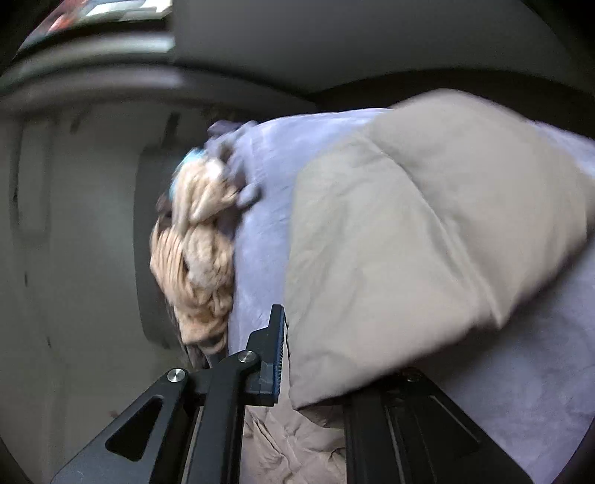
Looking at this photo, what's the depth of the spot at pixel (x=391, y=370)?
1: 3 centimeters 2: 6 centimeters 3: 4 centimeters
2
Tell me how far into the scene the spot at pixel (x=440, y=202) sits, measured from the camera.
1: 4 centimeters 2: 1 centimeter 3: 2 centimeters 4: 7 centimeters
4
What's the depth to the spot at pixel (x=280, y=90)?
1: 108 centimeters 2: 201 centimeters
1
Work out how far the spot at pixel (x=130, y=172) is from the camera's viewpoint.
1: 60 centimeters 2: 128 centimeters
2
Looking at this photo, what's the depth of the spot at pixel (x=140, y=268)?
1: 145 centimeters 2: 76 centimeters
1
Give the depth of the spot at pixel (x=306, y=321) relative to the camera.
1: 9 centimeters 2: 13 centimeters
1
